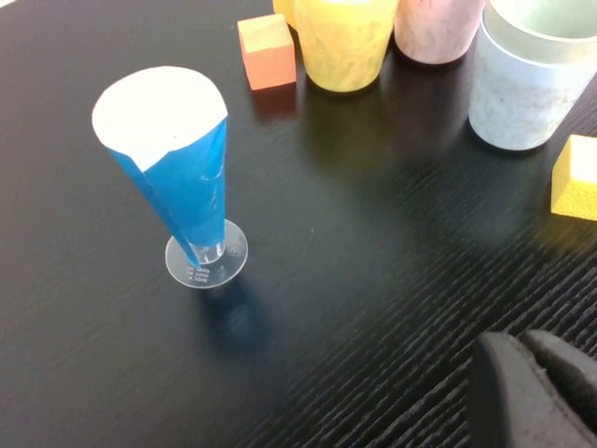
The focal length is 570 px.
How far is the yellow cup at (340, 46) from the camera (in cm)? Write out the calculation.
Physical size: about 6.2 cm
Edges: (300, 46), (386, 46)
Size in pixels = 386 - 300 = 86 px
Depth = focal length * physical size / size in pixels = 570 * 6.2 / 86 = 41.1 cm
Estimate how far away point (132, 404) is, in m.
0.309
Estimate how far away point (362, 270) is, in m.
0.351
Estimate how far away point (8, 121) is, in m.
0.440
